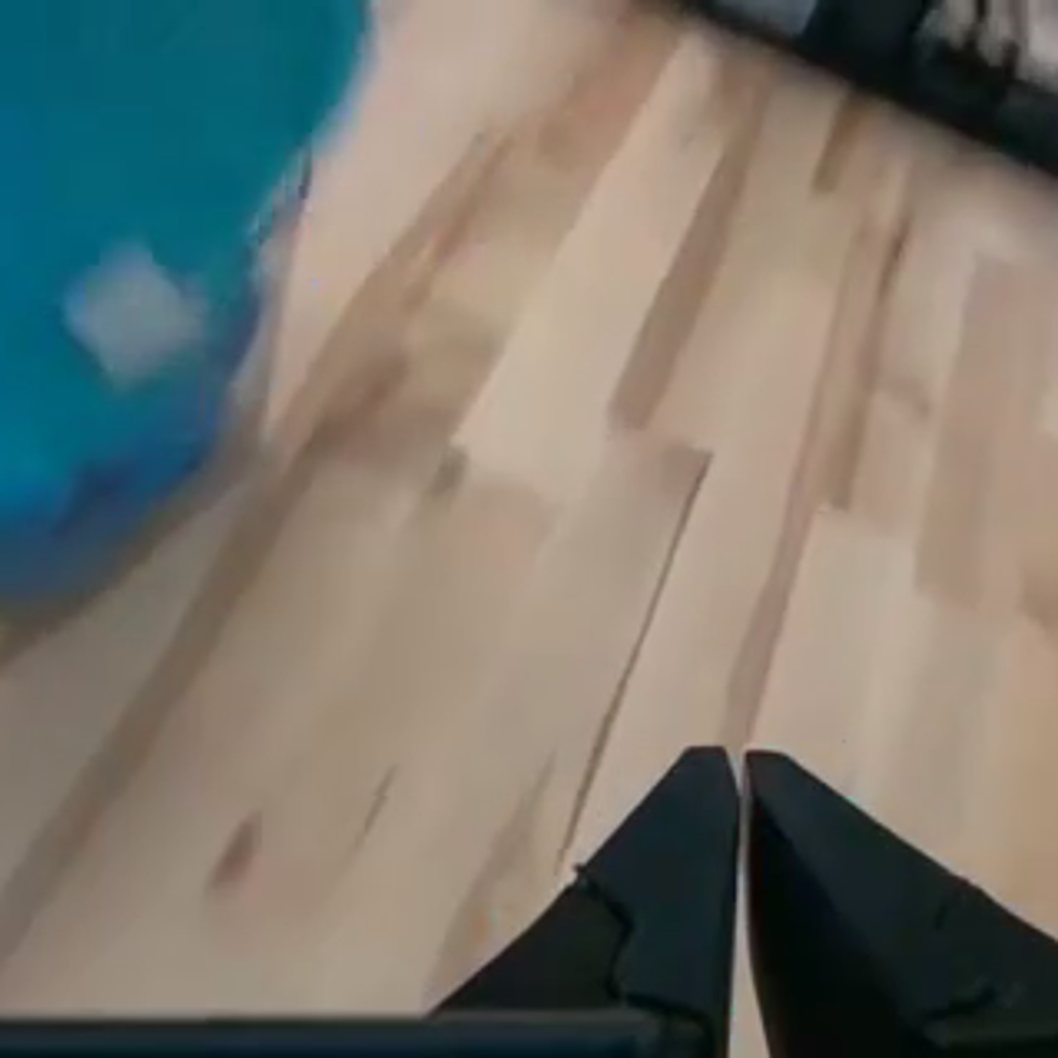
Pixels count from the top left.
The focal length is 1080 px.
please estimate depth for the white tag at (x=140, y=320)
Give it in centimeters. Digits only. 24.1
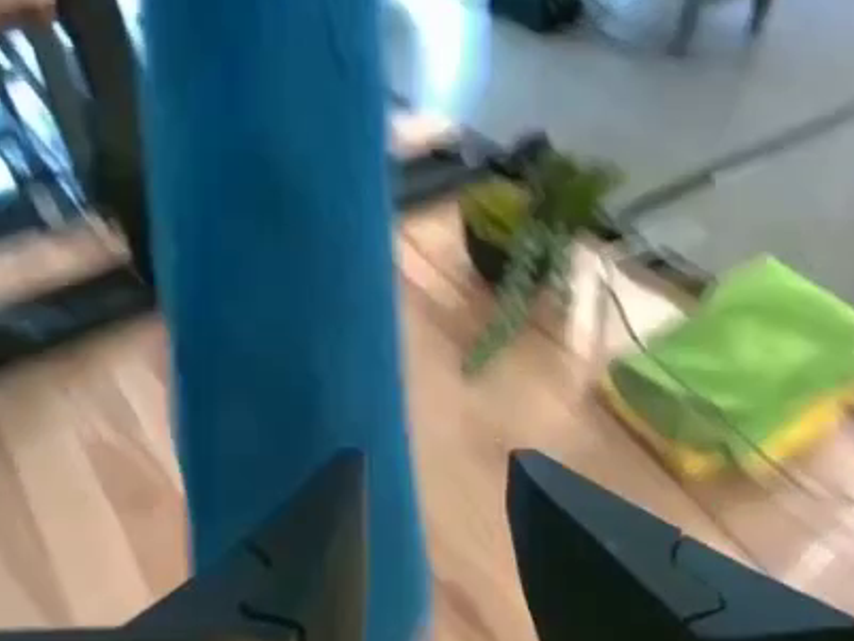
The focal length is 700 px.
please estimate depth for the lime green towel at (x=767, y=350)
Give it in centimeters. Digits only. 44.7
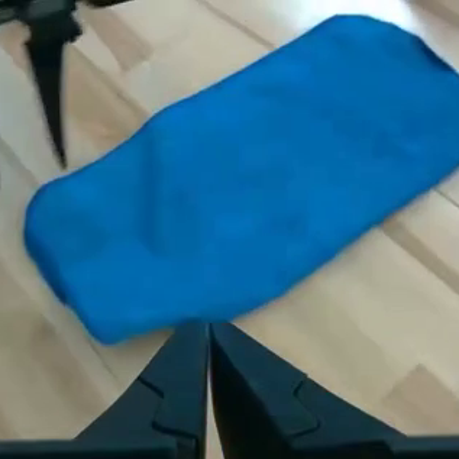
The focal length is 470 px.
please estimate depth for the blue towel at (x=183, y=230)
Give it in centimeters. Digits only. 27.8
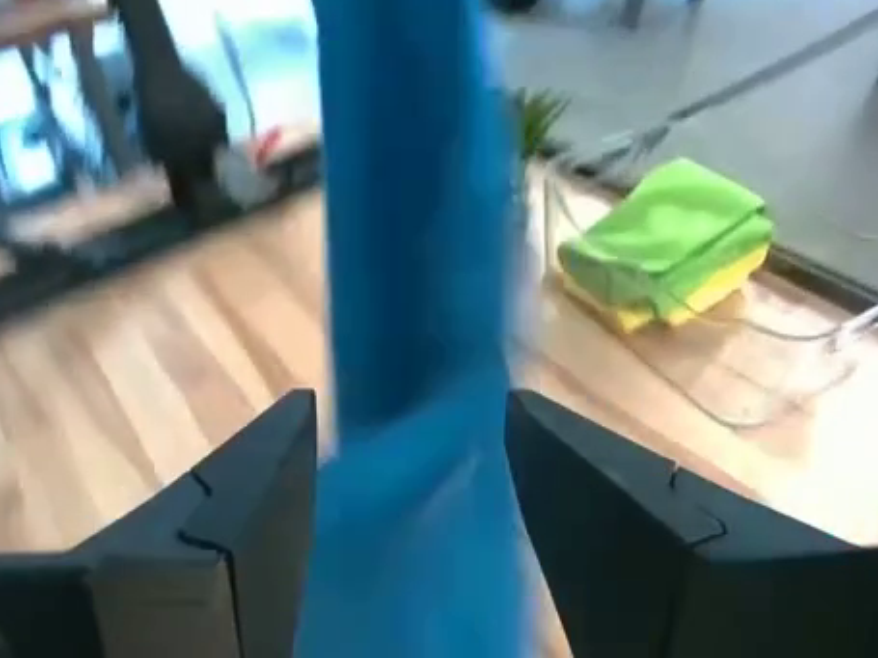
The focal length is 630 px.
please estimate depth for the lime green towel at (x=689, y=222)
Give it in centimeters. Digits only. 50.9
